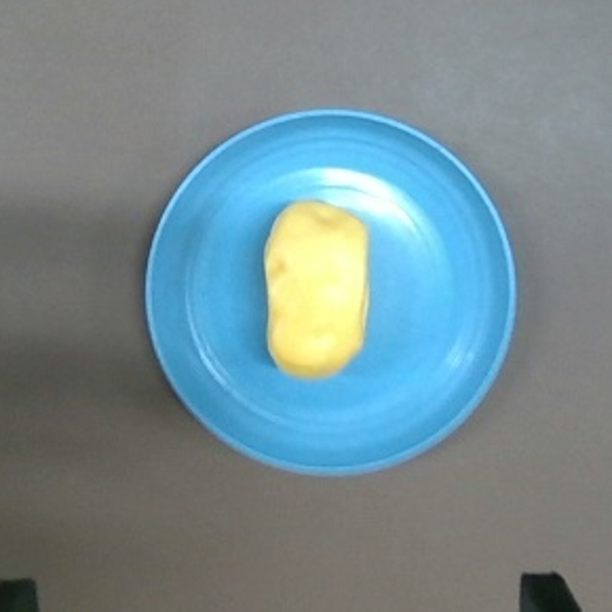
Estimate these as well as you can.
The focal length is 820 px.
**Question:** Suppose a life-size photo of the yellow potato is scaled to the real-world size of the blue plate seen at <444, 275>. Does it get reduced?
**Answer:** No

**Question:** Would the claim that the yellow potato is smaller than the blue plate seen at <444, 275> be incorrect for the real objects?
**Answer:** No

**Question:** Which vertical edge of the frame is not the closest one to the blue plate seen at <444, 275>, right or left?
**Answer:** Left

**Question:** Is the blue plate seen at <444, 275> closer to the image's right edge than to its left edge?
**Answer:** Yes

